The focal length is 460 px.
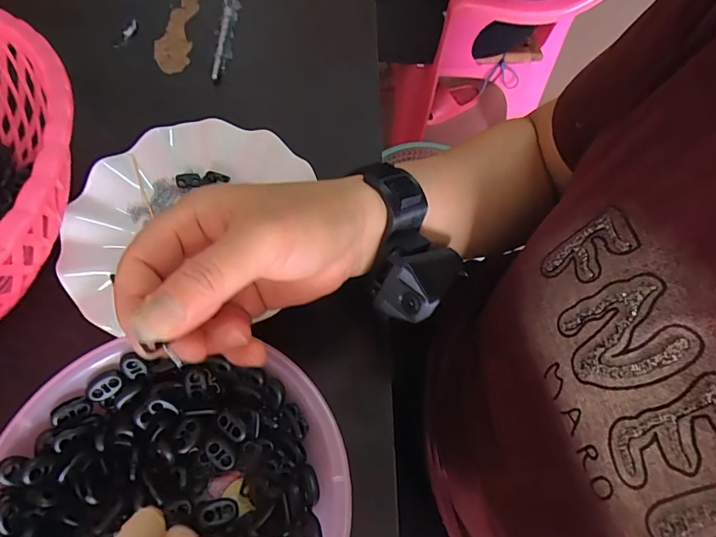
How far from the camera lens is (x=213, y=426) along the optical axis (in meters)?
0.271

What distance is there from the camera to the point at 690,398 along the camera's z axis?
0.603 ft

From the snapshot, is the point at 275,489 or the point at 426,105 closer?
the point at 275,489

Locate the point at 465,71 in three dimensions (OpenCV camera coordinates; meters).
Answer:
(0.240, -0.443, 1.033)

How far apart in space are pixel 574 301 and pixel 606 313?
18mm

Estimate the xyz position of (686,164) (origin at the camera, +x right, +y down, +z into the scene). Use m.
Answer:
(0.139, -0.044, 0.197)

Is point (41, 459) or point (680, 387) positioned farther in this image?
point (41, 459)

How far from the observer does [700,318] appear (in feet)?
0.584

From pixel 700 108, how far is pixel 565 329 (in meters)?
0.112

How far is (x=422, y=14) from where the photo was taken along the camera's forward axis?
0.883 meters

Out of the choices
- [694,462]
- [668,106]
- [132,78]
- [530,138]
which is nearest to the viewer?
[694,462]

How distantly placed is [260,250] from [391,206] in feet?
0.284

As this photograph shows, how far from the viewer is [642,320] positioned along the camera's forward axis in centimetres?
19.5

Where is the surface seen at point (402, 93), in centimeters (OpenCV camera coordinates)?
(10.5, -42.0, 109.9)

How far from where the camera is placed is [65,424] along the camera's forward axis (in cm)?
26.3

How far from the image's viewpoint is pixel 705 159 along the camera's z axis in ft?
0.628

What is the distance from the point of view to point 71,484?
0.251m

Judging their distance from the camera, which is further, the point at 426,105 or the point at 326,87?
the point at 426,105

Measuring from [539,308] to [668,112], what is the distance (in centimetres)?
10.8

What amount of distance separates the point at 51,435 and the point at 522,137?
1.209ft

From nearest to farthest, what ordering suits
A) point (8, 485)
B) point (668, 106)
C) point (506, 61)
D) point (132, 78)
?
point (668, 106)
point (8, 485)
point (132, 78)
point (506, 61)

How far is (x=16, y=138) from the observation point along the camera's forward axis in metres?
0.353

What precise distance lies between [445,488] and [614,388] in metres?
0.179
